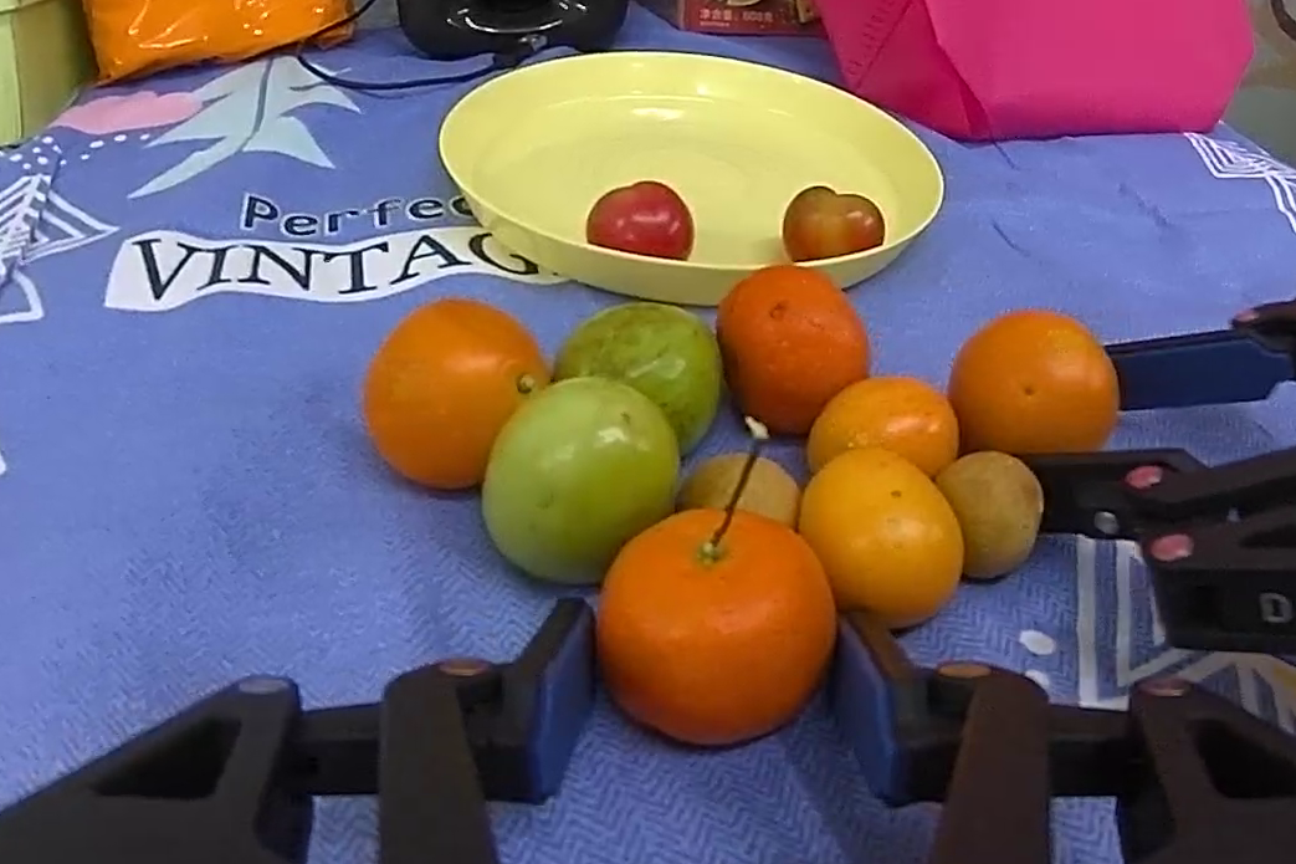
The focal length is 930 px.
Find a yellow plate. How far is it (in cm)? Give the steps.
Pixel: (542, 131)
Endpoints: (439, 139), (935, 218)
Span in the image = √((935 − 439)² + (218 − 139)²) = 502 px
Real span ≈ 17.7 cm
Depth = focal length × real span / span in the image = 930 × 17.7 / 502 = 32.8 cm
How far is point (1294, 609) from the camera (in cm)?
12.4
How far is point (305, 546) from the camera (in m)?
0.180
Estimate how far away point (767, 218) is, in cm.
31.9
